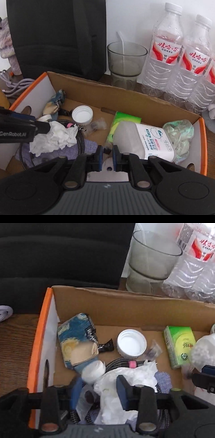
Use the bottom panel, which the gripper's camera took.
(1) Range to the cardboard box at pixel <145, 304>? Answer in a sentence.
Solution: I'd say 21.8 centimetres.
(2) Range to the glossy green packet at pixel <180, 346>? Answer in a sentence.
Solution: I'd say 23.0 centimetres.
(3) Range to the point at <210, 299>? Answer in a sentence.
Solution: I'd say 33.2 centimetres.
